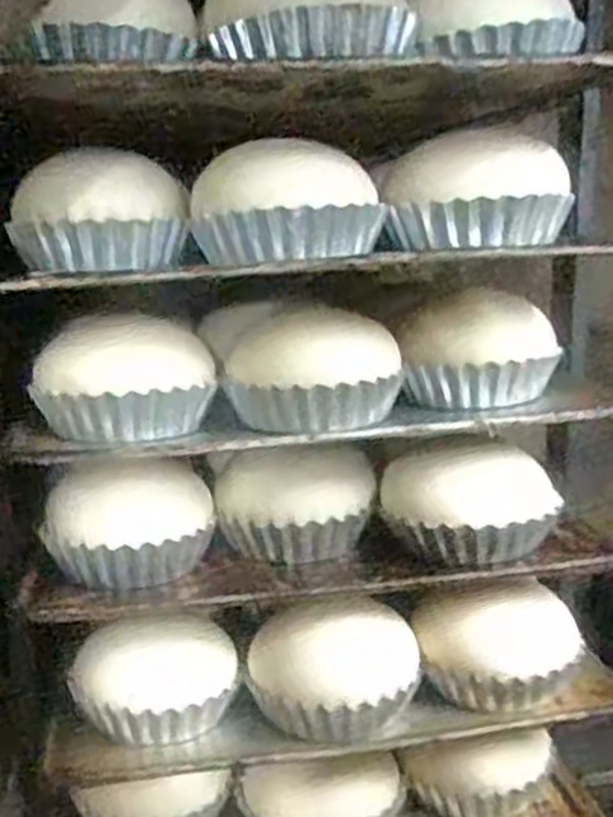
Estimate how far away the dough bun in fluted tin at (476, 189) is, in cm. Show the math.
Edge pixels: (381, 196), (572, 185)
Real size ≈ 9.8 cm
Size in pixels = sqrt((572 - 381)^2 + (196 - 185)^2) = 191 px
Focal length ≈ 890 px
Depth = focal length * real size / size in pixels = 890 * 9.8 / 191 = 45.7 cm
